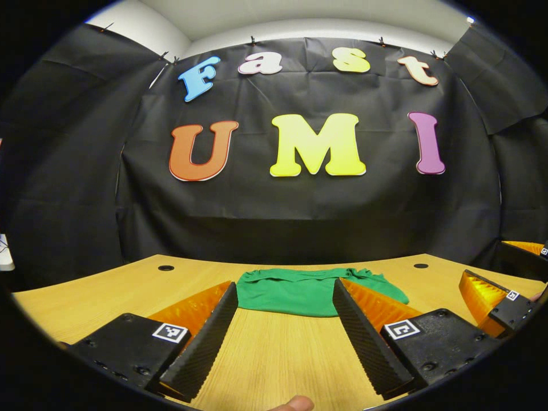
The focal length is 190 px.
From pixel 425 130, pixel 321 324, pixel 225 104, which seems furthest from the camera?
pixel 225 104

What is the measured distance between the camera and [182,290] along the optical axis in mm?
346

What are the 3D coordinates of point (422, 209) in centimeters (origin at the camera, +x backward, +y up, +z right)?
(-51.5, -1.3, 54.8)

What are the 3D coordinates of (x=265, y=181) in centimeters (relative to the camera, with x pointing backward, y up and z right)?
(-59.3, 8.8, -2.9)

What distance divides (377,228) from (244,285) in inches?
18.24

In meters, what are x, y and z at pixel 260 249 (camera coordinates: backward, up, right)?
(-0.584, -0.163, -0.047)

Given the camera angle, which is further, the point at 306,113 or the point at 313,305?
the point at 306,113

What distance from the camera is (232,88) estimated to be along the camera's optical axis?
2.149 ft

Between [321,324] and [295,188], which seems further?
[295,188]

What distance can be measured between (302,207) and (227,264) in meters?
0.33

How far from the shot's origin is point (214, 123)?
646mm

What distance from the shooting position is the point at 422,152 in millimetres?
497

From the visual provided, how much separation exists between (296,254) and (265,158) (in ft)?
1.25

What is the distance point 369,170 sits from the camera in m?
0.55

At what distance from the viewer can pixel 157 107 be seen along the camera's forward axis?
0.65 metres

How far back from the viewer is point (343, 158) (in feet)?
1.86

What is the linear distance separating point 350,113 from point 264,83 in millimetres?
399

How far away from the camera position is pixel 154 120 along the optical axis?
2.109ft

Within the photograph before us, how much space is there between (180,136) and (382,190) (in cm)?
81.9

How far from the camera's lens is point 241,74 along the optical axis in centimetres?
65.6

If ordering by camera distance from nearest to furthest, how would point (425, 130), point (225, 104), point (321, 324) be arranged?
point (321, 324), point (425, 130), point (225, 104)

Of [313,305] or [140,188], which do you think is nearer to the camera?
[313,305]

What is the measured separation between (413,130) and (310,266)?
2.324 feet
